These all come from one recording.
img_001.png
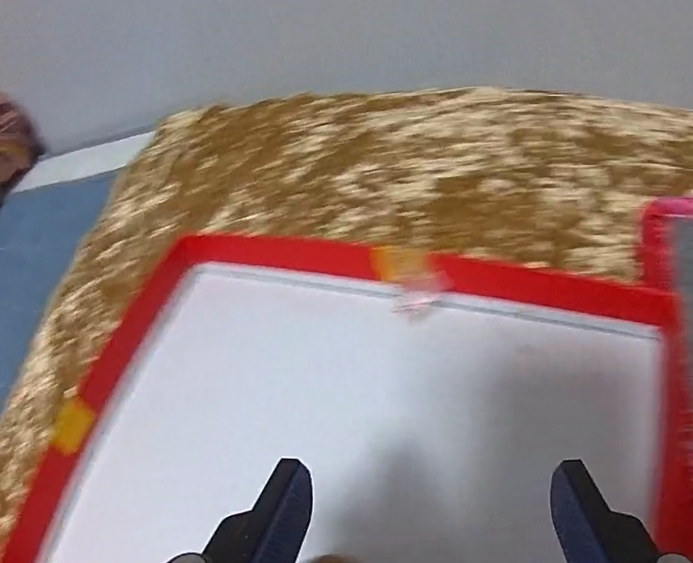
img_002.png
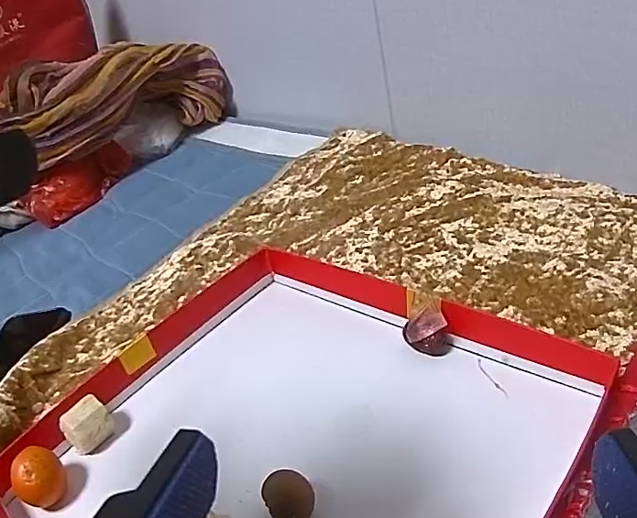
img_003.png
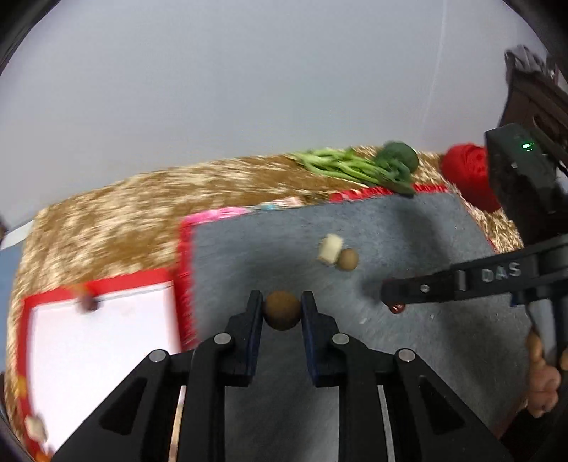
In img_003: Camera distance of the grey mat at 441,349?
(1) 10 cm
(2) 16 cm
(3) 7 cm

2

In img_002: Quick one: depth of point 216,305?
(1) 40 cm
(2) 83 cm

1

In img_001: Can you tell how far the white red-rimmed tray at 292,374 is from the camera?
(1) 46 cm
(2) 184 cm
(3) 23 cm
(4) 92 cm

3

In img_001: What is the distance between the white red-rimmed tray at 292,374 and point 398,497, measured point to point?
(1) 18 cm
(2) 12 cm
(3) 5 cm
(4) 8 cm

4

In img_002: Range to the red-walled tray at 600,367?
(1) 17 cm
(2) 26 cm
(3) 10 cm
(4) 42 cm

2

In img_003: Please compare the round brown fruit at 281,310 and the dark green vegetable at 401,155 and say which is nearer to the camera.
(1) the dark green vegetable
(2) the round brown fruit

2

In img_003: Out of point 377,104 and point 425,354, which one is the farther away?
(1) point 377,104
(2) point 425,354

1

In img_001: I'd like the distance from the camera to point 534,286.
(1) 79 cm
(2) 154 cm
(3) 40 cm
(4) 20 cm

4

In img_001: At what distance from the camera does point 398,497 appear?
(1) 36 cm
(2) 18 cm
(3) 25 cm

2

